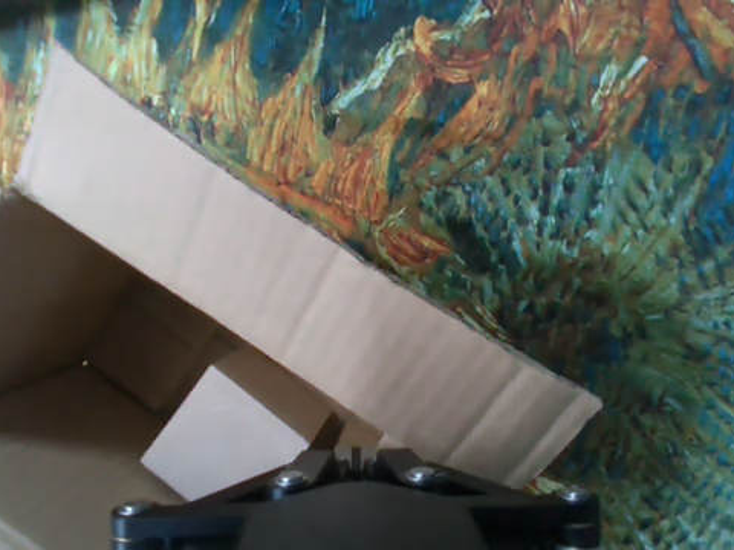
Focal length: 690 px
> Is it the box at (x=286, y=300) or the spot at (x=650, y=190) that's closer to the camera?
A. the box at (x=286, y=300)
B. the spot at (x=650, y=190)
A.
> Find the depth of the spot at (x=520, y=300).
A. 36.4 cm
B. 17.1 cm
A.
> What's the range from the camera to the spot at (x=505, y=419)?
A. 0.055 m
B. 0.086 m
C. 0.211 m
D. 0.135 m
C.
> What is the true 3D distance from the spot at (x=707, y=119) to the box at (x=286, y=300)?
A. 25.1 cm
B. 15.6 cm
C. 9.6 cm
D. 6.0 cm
A.
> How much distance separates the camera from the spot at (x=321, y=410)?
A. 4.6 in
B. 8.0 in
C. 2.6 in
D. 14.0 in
D.
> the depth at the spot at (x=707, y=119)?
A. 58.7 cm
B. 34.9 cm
B.
